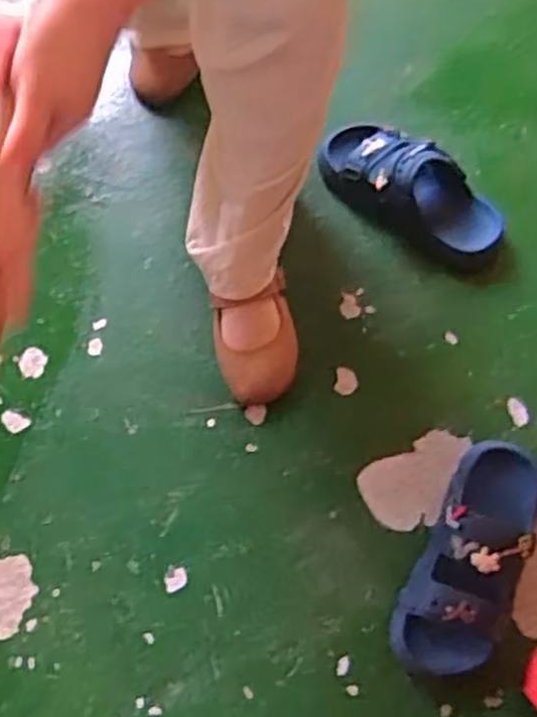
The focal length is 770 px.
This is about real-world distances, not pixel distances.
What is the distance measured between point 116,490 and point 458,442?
15.25 inches

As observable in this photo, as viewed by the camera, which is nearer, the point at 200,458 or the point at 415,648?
the point at 415,648

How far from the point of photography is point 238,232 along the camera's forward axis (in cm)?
82.6

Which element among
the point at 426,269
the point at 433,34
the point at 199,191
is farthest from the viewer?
the point at 433,34

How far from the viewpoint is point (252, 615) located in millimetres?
832

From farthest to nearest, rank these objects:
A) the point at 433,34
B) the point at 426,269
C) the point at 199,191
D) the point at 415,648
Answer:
the point at 433,34 → the point at 426,269 → the point at 199,191 → the point at 415,648

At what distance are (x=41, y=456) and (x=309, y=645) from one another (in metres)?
0.362

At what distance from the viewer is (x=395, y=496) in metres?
0.863

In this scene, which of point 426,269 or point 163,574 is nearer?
point 163,574

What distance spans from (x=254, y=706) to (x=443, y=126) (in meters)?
0.735

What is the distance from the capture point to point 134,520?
0.868 m

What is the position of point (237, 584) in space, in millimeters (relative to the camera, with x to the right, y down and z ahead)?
(-33, 241, 843)

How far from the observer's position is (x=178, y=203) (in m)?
1.014

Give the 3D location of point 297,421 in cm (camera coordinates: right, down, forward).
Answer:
(3.3, 7.2, 89.3)

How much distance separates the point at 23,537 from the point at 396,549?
16.13 inches

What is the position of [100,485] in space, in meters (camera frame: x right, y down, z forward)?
(-0.190, 0.142, 0.881)

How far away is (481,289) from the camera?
0.934 m

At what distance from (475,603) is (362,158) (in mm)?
517

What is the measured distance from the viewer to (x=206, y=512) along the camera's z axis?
34.17 inches

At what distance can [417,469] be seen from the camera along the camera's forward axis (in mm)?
870

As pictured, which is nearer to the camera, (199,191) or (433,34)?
(199,191)

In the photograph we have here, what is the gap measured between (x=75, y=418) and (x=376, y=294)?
1.268 ft

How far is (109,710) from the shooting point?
0.807 meters
